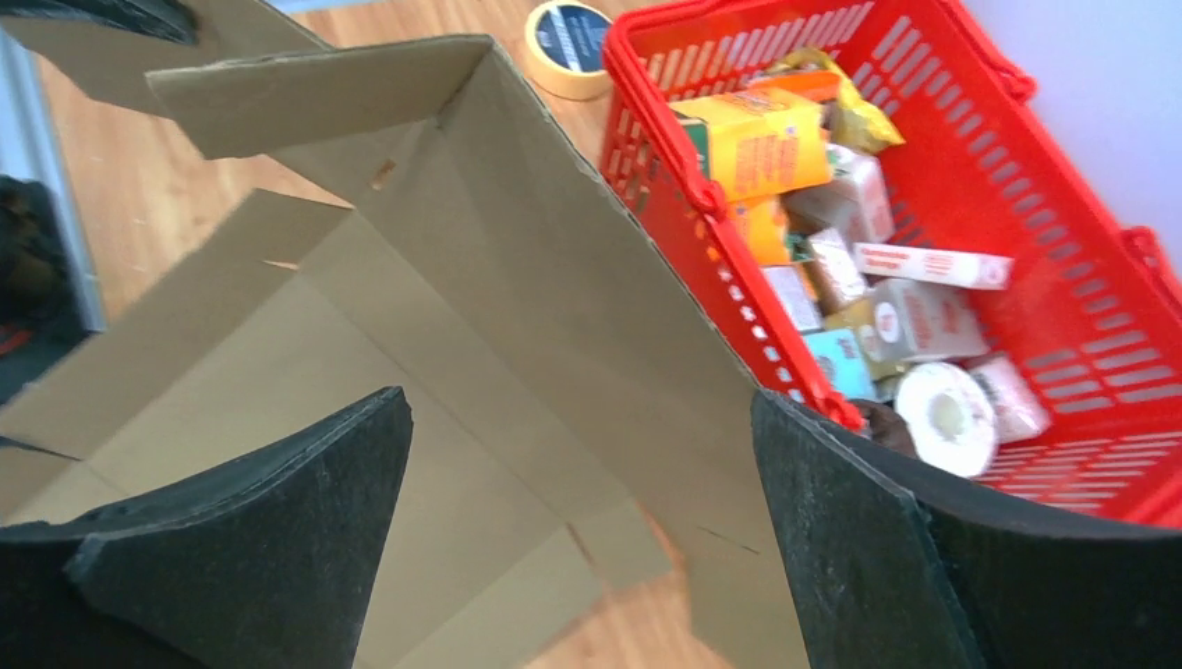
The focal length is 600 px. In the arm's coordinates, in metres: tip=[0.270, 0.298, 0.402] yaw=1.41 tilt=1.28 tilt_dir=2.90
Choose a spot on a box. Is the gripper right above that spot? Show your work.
Box: at (753, 128)
Going straight down, the gripper lands at: (474, 514)
Error right in the image ≈ 0.179 m
Error up in the image ≈ 0.270 m
Image right, in the arm's axes = (cos(yaw), sin(yaw)) = (cos(1.41), sin(1.41)) = (0.160, 0.987)
Image up, in the arm's axes = (-sin(yaw), cos(yaw)) = (-0.987, 0.160)
Move = error right × image right + error up × image up = 0.179 × (0.160, 0.987) + 0.270 × (-0.987, 0.160) = (-0.238, 0.220) m
Goal = tip + move = (0.270, 0.298) + (-0.238, 0.220) = (0.032, 0.518) m
Length of the move = √((-0.238)² + 0.220²) = 0.324 m
Lined up (within 0.02 m)? 0.324 ≥ 0.02, so no
